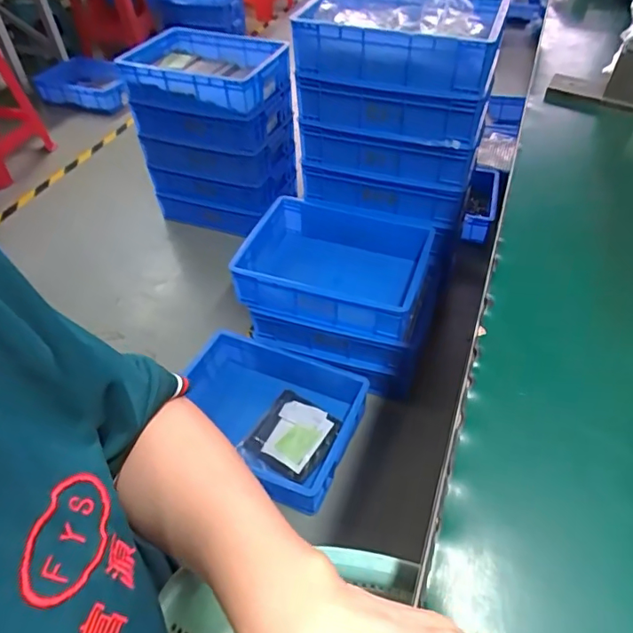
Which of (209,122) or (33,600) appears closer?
(33,600)

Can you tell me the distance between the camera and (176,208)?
5.632 feet

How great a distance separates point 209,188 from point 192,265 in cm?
27.3

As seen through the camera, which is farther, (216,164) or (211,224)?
(211,224)

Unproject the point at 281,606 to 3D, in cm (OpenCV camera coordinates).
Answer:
(-1.4, 12.1, 21.3)

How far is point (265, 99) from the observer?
1477 millimetres

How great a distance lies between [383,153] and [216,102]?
543 millimetres

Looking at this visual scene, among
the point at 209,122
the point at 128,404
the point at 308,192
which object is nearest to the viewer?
the point at 128,404

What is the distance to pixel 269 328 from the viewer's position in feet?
3.975

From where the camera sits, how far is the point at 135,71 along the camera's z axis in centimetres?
139.5

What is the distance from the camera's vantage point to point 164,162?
1.583 metres

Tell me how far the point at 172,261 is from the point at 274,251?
55.4cm

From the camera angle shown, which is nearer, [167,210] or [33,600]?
[33,600]

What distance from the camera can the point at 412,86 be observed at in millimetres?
1009

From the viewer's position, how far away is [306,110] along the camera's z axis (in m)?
1.143

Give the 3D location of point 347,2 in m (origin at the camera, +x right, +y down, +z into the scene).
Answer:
(0.075, -0.737, 1.191)

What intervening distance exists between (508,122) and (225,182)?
117.0cm

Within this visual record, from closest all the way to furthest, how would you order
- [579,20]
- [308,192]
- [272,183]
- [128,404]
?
[128,404] < [579,20] < [308,192] < [272,183]

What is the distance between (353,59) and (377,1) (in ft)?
0.933

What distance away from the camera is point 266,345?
124.0 cm

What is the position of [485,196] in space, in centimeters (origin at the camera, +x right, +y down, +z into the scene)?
(55.8, -39.7, 164.6)

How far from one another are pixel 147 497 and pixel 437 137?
38.77 inches

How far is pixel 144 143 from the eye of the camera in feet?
5.171
